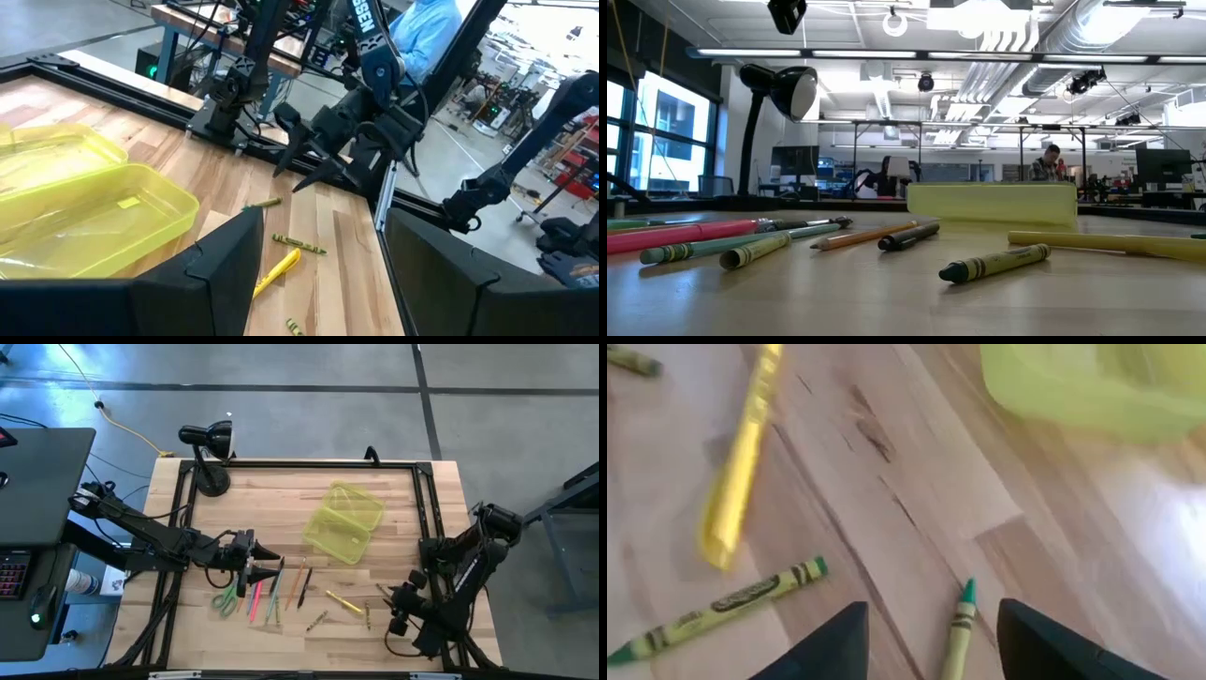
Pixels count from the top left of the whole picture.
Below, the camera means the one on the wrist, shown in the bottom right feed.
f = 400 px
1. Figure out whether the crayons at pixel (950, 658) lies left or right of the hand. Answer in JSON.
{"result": "right"}
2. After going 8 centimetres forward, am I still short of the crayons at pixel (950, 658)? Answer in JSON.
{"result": false}
